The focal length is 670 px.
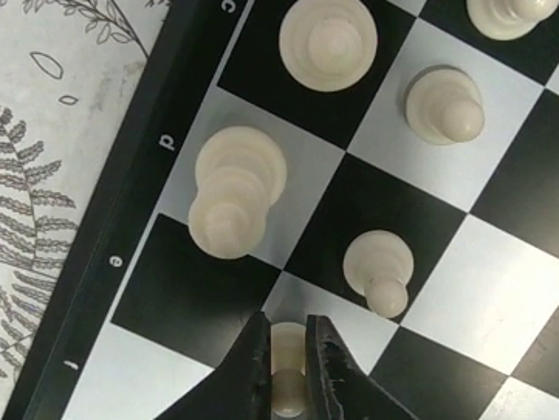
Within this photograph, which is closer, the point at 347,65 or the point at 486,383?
the point at 347,65

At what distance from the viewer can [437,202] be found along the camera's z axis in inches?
5.95

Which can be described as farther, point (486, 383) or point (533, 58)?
point (486, 383)

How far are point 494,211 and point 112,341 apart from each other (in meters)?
0.097

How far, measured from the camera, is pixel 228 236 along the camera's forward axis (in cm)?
11.1

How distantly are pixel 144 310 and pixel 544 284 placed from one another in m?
0.096

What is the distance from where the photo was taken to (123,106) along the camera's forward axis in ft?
0.540

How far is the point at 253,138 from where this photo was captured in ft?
0.469

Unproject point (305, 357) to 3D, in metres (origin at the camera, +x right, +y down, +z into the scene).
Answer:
(0.005, 0.025, 0.113)

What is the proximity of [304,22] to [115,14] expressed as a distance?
4.9 centimetres

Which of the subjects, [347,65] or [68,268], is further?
[68,268]

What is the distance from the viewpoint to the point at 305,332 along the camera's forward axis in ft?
0.422

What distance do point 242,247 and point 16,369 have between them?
4.19 inches

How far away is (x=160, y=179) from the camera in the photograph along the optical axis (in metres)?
0.152

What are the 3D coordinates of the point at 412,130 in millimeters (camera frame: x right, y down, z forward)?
(29, -17, 147)

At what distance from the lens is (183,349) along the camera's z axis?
16.4cm

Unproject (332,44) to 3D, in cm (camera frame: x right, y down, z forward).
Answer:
(1.1, -3.3, 13.6)

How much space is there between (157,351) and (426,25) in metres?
0.098

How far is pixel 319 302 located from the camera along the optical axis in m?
0.159

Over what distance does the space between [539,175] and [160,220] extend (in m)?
0.086

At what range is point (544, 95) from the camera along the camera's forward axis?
144 mm
